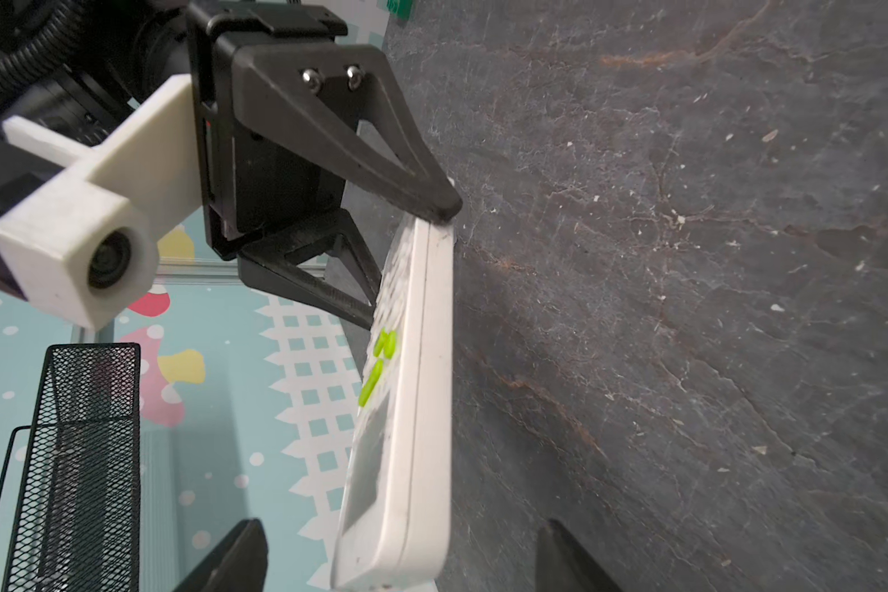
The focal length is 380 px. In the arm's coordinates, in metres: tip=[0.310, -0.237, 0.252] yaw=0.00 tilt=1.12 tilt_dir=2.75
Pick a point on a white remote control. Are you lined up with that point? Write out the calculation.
White remote control: at (392, 543)
Spot straight below the gripper: (394, 544)
Error right in the picture ≈ 0.018 m
Error up in the picture ≈ 0.014 m
Picture right, in the arm's axes = (cos(yaw), sin(yaw)) = (cos(0.00), sin(0.00)) = (1.000, 0.000)
Picture up, in the arm's axes = (-sin(yaw), cos(yaw)) = (0.000, 1.000)
Move = error right * picture right + error up * picture up = 0.018 * (1.000, 0.000) + 0.014 * (0.000, 1.000) = (0.018, 0.014) m
Target = tip + move = (0.310, -0.237) + (0.018, 0.014) = (0.328, -0.223) m
Length of the move = sqrt(0.018^2 + 0.014^2) = 0.023 m
Lined up (within 0.02 m)? 0.023 >= 0.02, so no
